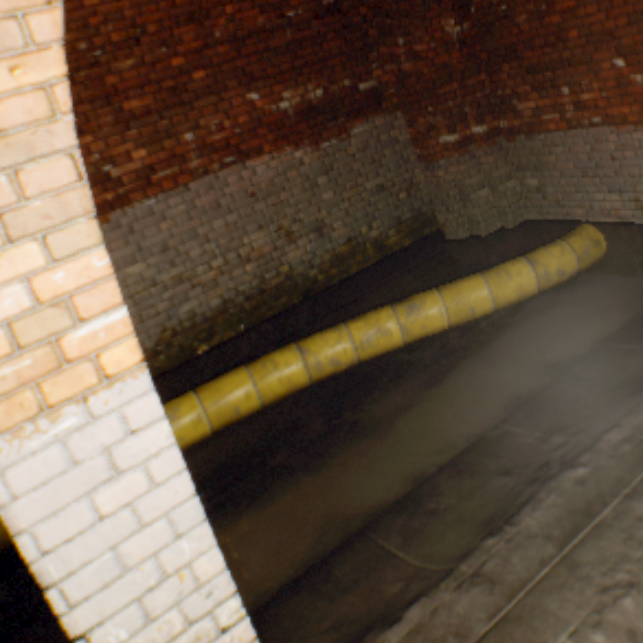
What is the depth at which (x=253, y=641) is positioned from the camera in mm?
2602

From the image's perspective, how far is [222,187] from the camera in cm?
740

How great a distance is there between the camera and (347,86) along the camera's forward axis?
25.4 ft

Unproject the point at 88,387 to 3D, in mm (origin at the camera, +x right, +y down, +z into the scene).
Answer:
(-629, 157, 2207)

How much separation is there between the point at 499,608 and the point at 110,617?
1.82 meters

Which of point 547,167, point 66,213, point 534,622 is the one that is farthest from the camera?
point 547,167

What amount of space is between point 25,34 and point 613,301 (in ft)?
19.9

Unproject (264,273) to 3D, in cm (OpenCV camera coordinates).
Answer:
(-56, -57, 777)

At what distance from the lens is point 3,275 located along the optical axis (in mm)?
2036

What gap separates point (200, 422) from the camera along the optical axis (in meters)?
6.56

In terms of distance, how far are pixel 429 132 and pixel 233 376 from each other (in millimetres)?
3508

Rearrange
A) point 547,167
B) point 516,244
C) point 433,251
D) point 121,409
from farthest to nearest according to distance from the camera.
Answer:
point 433,251 → point 516,244 → point 547,167 → point 121,409

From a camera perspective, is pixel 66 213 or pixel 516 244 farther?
pixel 516 244

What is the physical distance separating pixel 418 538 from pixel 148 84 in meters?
4.74

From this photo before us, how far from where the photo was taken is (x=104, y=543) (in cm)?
232

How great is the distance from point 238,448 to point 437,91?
4.24 m

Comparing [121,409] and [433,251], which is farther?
[433,251]

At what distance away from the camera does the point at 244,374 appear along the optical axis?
669 centimetres

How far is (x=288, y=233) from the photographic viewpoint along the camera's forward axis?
7.81 meters

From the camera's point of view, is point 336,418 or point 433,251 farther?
point 433,251

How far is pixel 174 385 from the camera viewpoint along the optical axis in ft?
24.5

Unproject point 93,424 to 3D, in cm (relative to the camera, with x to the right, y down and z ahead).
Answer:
(-62, 26, 224)

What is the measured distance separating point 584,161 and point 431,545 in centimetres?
436
